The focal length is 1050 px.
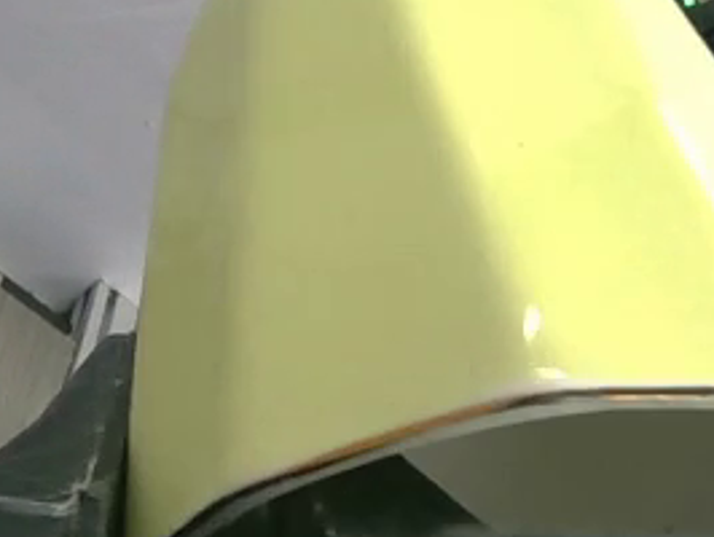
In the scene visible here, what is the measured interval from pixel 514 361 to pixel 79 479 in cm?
3.9

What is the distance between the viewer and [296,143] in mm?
121

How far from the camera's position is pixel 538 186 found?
0.351 feet

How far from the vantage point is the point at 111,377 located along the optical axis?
12.1cm

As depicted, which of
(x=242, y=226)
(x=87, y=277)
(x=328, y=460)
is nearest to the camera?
(x=328, y=460)

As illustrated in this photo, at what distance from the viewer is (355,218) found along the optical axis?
0.11 meters

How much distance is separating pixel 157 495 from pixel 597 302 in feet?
0.14

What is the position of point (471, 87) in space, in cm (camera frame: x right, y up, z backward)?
(1.2, 2.0, -11.8)

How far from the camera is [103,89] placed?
0.69 metres

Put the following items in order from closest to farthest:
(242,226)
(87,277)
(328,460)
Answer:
1. (328,460)
2. (242,226)
3. (87,277)

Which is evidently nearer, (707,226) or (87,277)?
(707,226)

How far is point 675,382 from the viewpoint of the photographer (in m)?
0.09

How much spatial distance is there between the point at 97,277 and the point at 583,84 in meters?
0.70

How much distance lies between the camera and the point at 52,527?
0.08 m

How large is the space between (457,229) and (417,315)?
0.035 feet

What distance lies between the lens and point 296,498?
0.292ft

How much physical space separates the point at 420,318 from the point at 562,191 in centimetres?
2.1

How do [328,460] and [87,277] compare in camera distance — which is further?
[87,277]

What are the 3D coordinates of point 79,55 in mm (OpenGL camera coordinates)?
(-183, 141, -672)

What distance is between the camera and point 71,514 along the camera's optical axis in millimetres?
82

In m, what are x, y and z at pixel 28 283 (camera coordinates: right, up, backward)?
(-0.243, -0.011, -0.754)
